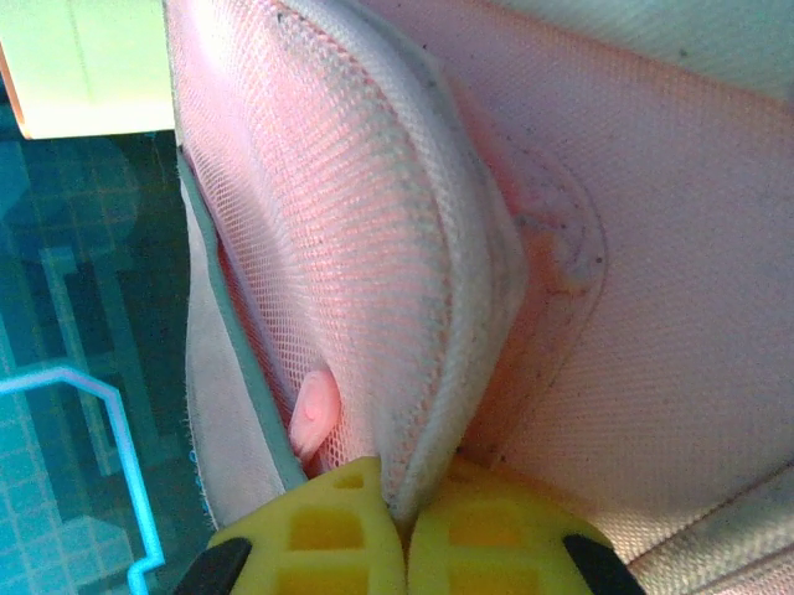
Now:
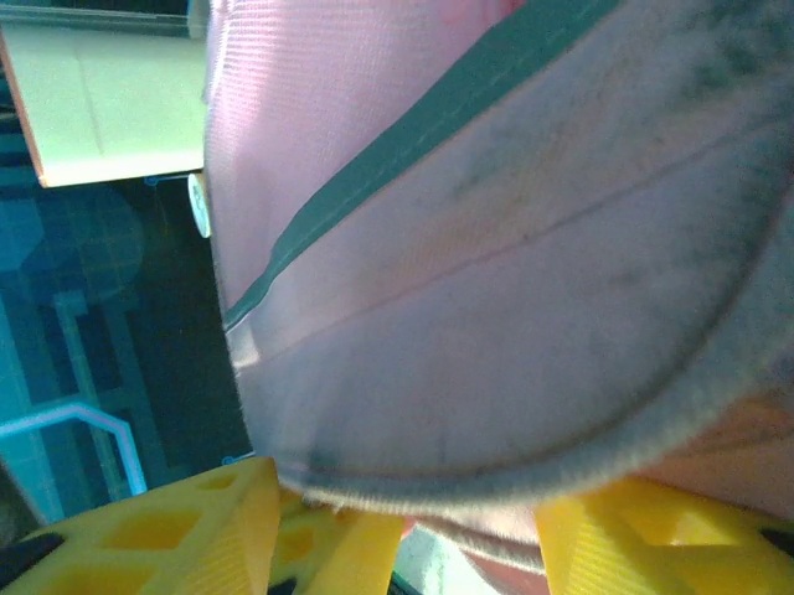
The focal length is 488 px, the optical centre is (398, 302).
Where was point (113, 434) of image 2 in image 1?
[102, 400]
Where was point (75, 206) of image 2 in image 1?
[64, 153]
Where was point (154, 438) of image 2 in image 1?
[145, 405]
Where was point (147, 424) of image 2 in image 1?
[138, 391]
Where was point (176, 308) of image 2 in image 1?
[172, 270]
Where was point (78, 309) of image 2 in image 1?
[67, 267]
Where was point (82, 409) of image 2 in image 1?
[70, 373]
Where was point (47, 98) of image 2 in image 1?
[28, 33]
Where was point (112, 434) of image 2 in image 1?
[101, 400]
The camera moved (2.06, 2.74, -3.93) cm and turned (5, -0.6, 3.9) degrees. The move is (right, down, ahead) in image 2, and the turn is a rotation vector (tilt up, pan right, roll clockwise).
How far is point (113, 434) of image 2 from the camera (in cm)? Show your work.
Same point in image 1: (102, 400)
Lens distortion: small
Without the rotation = (102, 400) rotated by (-5, 0.6, -3.9) degrees = (111, 465)
Parallax in y = 465 - 434 = 31 px
Pixels from centre = 465 - 302 = 163 px
Depth = (focal length * move down - pixels from centre * move ahead) / parallax = (488 * 2.74 - 163 * (-3.93)) / 31 = (1337.12 - (-640.59)) / 31 = 1977.71 / 31 = 63.8 cm
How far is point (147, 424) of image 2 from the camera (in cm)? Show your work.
Same point in image 1: (138, 391)
Lens distortion: small
Without the rotation = (138, 391) rotated by (-5, 0.6, -3.9) degrees = (147, 453)
Parallax in y = 453 - 424 = 29 px
Pixels from centre = 453 - 302 = 151 px
Depth = (focal length * move down - pixels from centre * move ahead) / parallax = (488 * 2.74 - 151 * (-3.93)) / 29 = (1337.12 - (-593.43)) / 29 = 1930.55 / 29 = 66.6 cm
